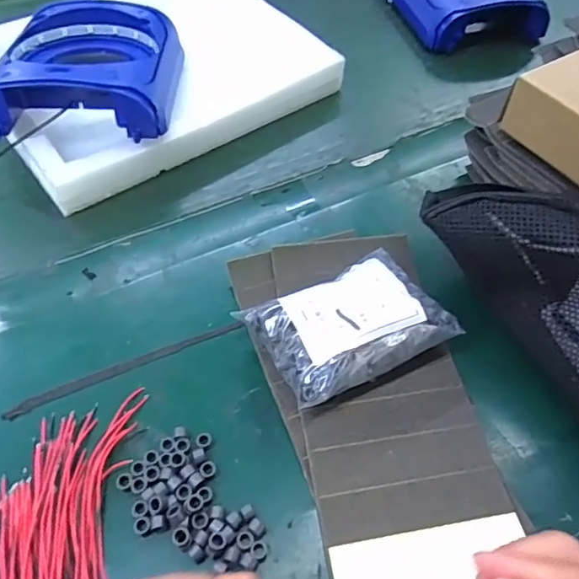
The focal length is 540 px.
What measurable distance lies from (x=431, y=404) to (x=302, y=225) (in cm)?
20.4

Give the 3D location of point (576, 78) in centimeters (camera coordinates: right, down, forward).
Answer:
(25.4, -18.7, 47.0)

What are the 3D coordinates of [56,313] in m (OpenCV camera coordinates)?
(-0.187, 0.019, 0.437)

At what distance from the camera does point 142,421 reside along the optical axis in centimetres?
38.5

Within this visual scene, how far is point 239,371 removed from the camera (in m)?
0.409

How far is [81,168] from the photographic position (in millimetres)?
484

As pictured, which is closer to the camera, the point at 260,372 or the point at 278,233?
the point at 260,372

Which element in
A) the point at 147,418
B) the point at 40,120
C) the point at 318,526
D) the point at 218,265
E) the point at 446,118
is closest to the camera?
the point at 318,526

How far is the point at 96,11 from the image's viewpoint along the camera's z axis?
0.567 m

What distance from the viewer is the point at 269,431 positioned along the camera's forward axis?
1.251ft

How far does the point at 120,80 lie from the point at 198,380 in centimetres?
28.0

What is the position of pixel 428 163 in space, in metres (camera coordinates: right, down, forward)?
(0.142, -0.130, 0.547)

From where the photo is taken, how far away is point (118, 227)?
0.506 m

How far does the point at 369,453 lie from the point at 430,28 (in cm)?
55.0

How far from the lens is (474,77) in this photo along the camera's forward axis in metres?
0.650

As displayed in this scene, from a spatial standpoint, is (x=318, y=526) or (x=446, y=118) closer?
(x=318, y=526)

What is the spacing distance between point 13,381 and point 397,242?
0.325 m

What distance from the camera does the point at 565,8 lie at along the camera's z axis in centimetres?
90.6

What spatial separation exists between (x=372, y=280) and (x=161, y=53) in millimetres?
334

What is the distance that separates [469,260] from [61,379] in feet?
1.052

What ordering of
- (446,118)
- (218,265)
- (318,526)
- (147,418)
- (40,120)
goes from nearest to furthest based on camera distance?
(318,526) < (147,418) < (218,265) < (40,120) < (446,118)

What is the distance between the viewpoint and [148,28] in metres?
0.563

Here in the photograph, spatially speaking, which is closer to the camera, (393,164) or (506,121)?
(506,121)
